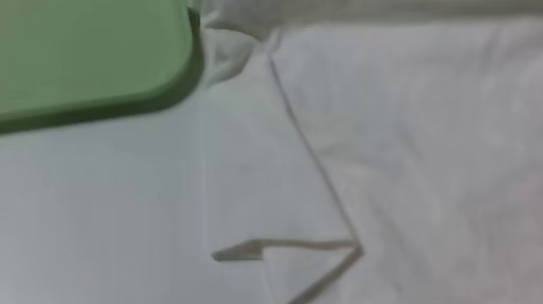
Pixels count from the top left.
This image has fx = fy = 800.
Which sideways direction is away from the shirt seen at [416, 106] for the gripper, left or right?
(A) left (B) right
A
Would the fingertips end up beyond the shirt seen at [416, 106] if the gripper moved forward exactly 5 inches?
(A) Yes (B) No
B
